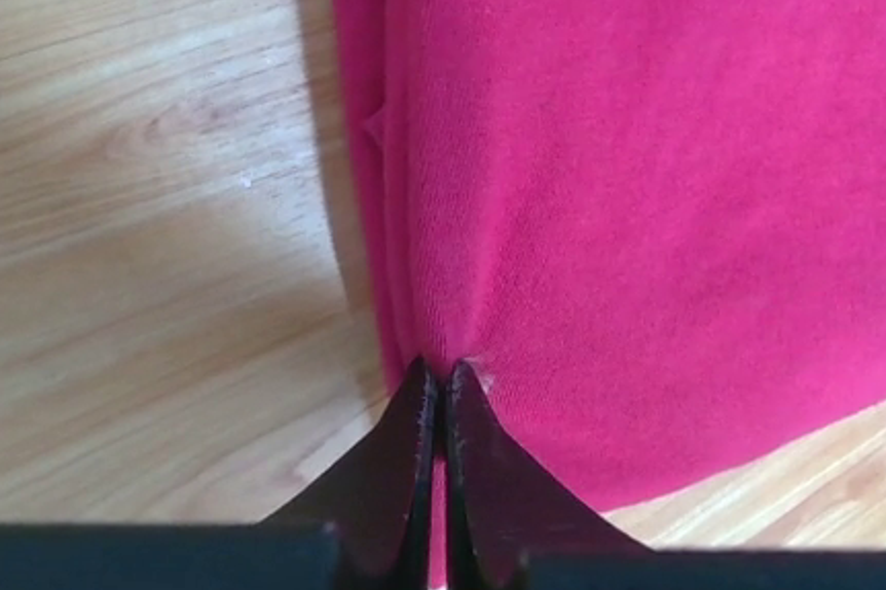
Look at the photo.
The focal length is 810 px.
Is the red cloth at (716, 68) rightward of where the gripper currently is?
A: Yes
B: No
A
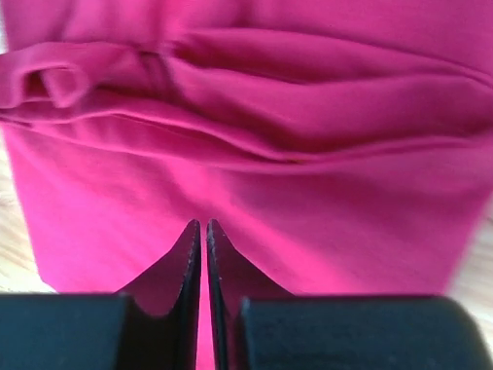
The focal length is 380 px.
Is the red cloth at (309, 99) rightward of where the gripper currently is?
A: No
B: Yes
B
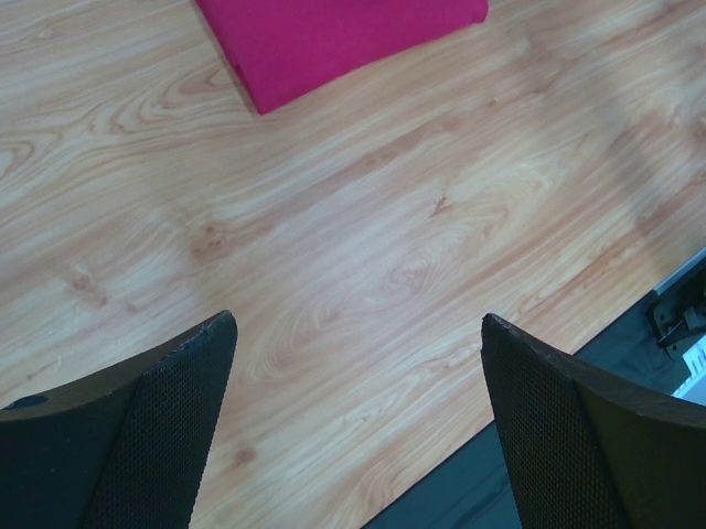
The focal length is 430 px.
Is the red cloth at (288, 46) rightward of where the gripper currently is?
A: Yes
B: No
B
